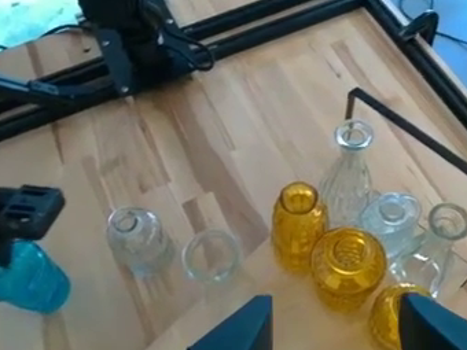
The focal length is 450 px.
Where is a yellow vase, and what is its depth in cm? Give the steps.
Position in the image: (349, 262)
Endpoints: (312, 269), (385, 269)
Size in the image = 385 - 312 = 73 px
Physical size ≈ 6.8 cm
Depth = focal length · physical size / size in the image = 450 · 6.8 / 73 = 41.9 cm
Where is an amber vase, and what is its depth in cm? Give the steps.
Position in the image: (301, 209)
Endpoints: (272, 225), (326, 229)
Size in the image = √((326 - 272)² + (229 - 225)²) = 54 px
Physical size ≈ 5.4 cm
Depth = focal length · physical size / size in the image = 450 · 5.4 / 54 = 45.0 cm
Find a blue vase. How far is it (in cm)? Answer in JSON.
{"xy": [29, 284], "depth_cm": 48.2}
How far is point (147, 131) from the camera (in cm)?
65.2
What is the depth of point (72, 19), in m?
0.757
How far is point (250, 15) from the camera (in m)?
0.735
